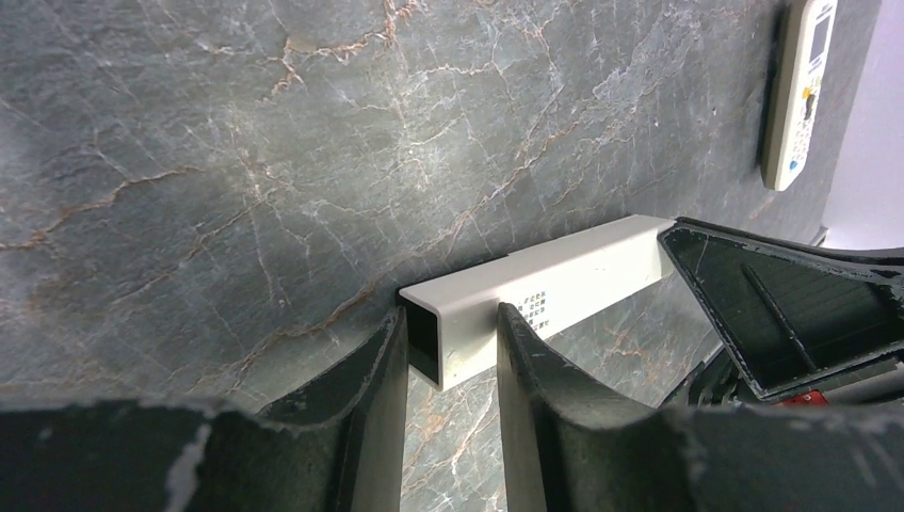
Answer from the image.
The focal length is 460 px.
Q1. What is the projected distance from the fingertips to the remote control at pixel (x=808, y=20) along the approach direction, in metres?
A1. 0.212 m

Q2. how far sideways is the remote control at pixel (x=808, y=20) from the tool tip
(Unit: metres)
A2. right: 0.220 m

